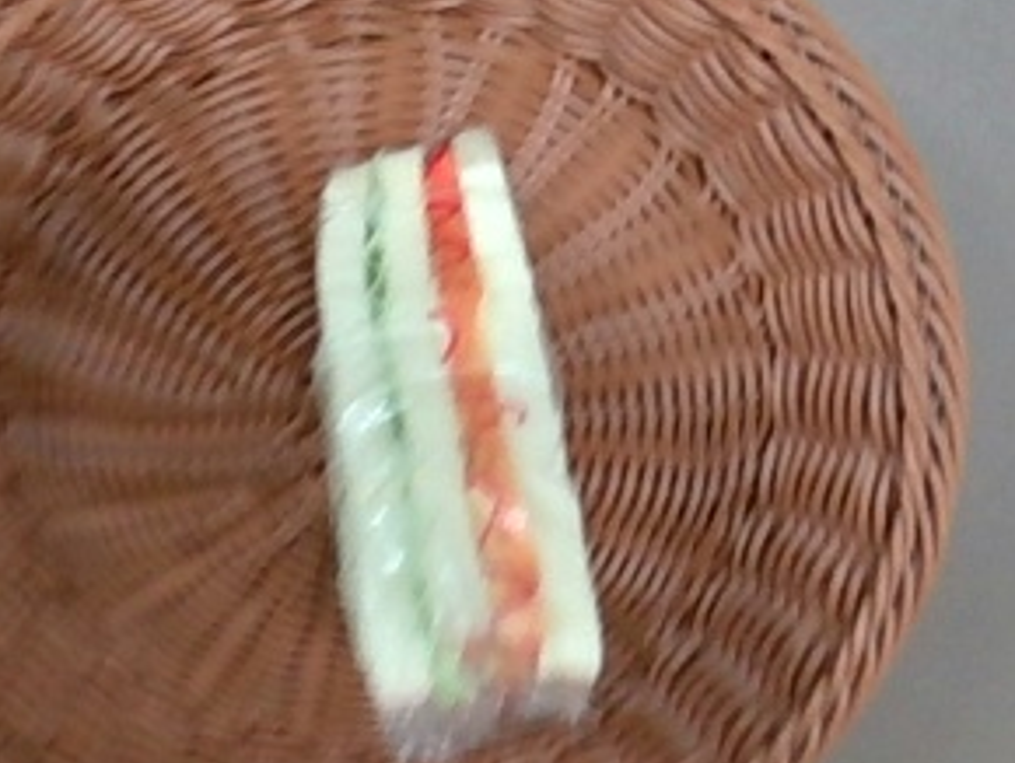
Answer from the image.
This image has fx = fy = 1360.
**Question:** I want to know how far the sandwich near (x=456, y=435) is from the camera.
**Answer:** Roughly 29.8 cm

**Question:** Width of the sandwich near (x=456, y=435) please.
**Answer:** Roughly 5.2 cm

